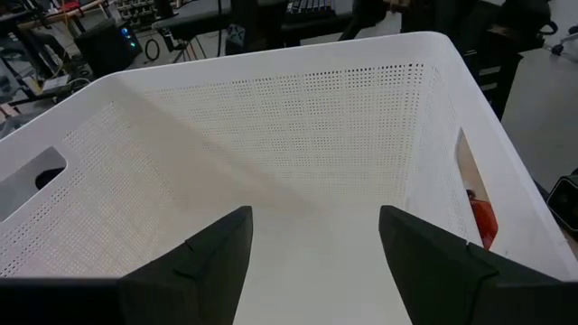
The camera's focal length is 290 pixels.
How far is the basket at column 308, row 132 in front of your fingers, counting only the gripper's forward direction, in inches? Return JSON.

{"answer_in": 8.9}

